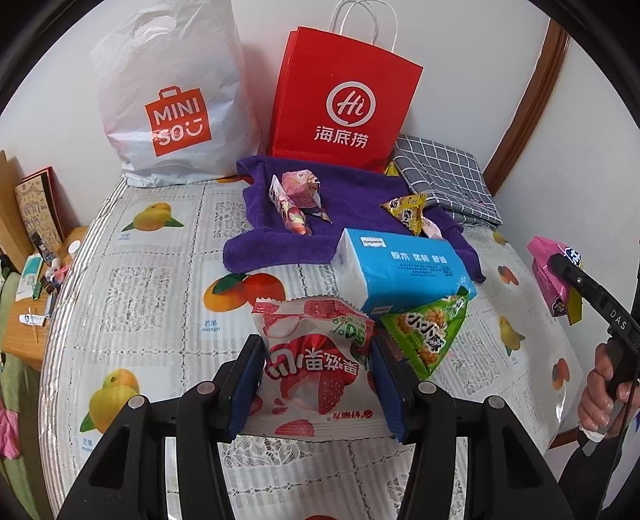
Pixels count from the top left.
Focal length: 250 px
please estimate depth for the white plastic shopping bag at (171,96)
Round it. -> Approx. 9 inches
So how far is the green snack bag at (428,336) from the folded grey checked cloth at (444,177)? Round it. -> Approx. 18 inches
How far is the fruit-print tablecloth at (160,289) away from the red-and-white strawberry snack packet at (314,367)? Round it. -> Approx. 8 inches
